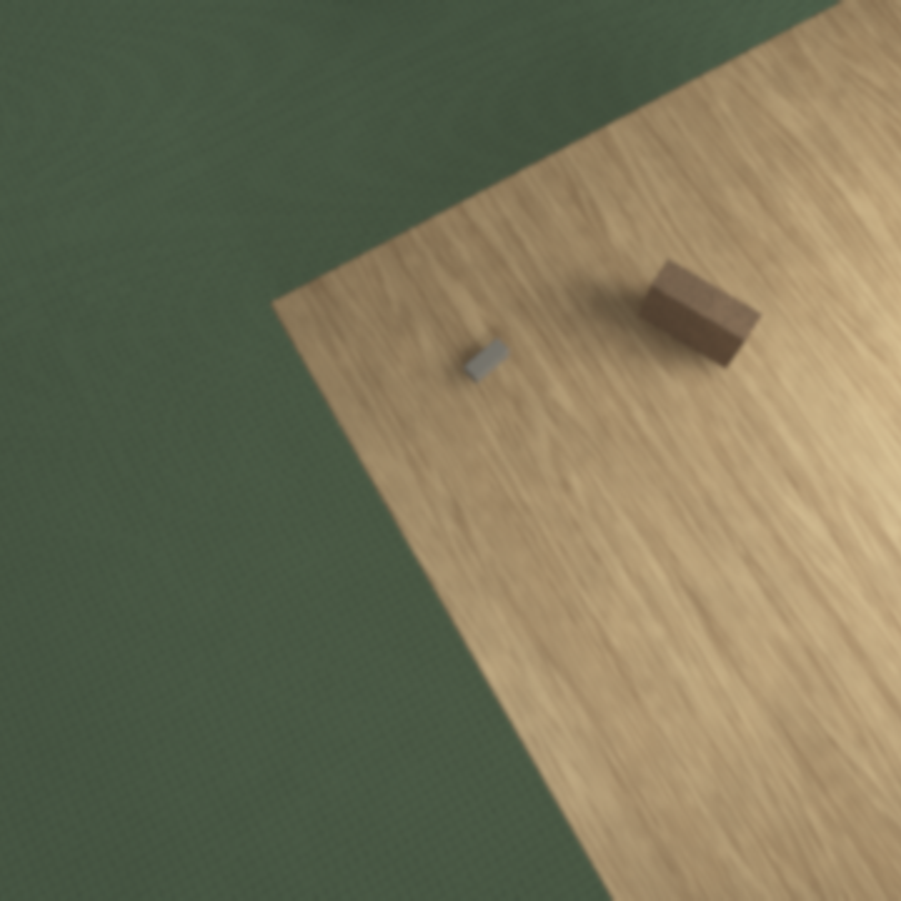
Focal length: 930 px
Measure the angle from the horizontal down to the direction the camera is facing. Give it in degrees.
approximately 74°

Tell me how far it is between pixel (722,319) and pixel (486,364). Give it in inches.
approximately 10.4 in

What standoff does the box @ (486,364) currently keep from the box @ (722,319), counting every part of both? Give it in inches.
approximately 6.4 in

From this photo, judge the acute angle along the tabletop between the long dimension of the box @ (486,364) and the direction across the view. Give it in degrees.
approximately 42°

